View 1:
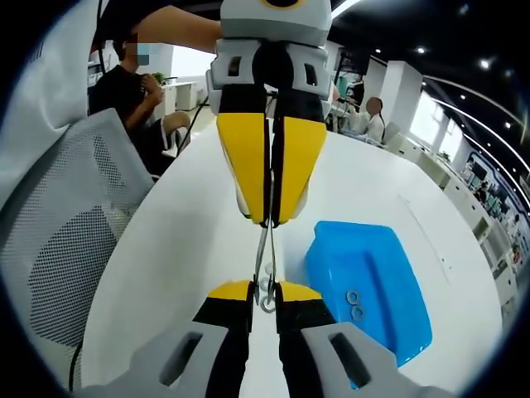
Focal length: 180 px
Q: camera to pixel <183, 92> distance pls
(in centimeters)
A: 300.9 centimeters
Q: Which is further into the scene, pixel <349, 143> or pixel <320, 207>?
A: pixel <349, 143>
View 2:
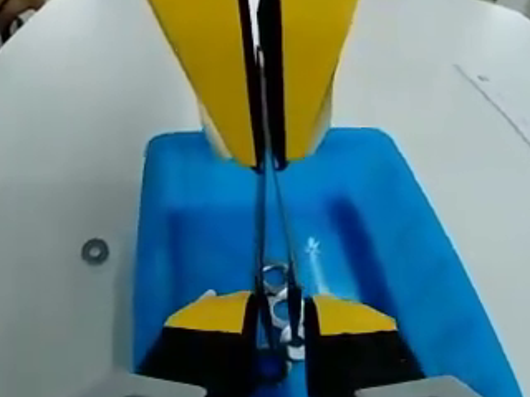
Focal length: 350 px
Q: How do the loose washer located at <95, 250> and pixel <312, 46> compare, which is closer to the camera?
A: pixel <312, 46>
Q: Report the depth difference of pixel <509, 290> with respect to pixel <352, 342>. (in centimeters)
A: 8.8 centimeters
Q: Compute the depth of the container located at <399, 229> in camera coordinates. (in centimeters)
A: 15.9 centimeters
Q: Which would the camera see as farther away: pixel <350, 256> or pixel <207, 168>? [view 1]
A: pixel <207, 168>
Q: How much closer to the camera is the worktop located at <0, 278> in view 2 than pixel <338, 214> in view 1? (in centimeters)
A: 13.0 centimeters
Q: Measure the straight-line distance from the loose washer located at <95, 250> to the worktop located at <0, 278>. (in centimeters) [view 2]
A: 6.1 centimeters
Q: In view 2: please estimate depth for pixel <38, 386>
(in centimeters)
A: 11.9 centimeters
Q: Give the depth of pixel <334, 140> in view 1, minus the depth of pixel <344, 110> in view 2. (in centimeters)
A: 34.7 centimeters
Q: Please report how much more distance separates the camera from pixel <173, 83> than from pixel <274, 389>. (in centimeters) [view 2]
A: 14.6 centimeters
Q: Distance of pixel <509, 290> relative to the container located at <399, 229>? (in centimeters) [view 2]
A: 9.4 centimeters
